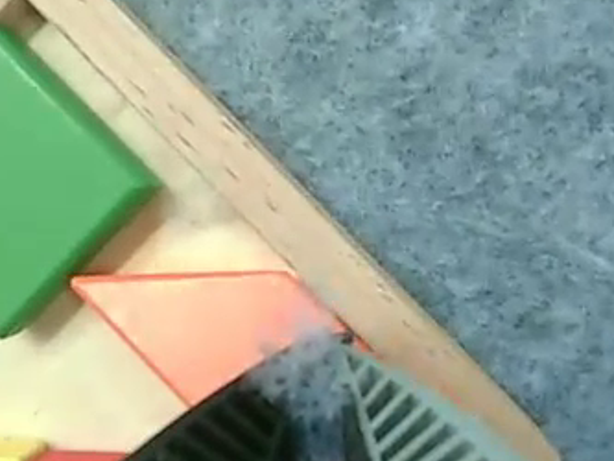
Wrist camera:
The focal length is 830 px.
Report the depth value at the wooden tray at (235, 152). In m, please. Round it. I'd say 0.13m.
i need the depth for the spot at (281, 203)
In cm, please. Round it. Maybe 13cm.
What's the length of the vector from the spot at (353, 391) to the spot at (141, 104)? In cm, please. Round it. That's roughly 6cm.
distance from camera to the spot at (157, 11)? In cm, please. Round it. The spot at (157, 11) sits about 14cm away.
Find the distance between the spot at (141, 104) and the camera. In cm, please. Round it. Close to 13cm.
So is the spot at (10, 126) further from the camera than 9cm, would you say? yes
